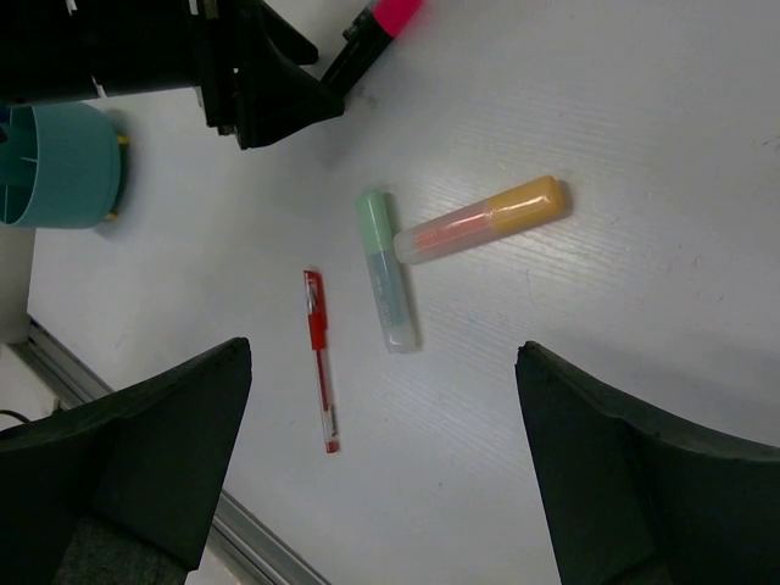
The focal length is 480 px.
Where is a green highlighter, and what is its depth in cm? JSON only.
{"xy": [386, 274], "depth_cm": 34.1}
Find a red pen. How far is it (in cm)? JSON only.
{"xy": [319, 354], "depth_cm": 39.1}
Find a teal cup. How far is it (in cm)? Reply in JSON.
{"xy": [61, 183], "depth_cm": 48.3}
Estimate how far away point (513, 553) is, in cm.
30.7
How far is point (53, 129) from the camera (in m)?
0.47
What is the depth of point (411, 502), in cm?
34.9
